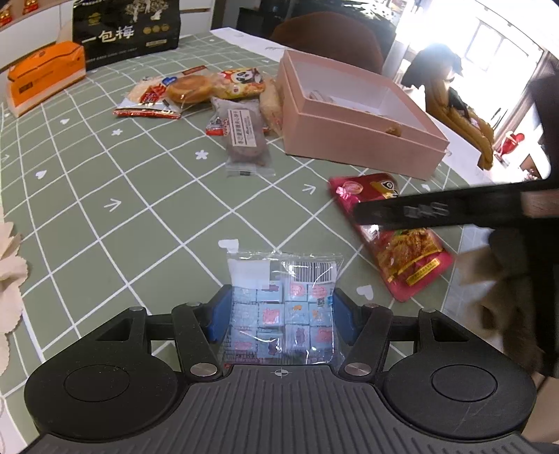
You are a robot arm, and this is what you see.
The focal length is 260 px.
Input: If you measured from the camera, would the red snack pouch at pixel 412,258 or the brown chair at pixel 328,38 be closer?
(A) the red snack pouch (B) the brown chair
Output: A
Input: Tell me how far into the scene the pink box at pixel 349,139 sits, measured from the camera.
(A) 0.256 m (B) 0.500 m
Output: A
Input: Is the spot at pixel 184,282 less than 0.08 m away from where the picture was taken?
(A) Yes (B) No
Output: B
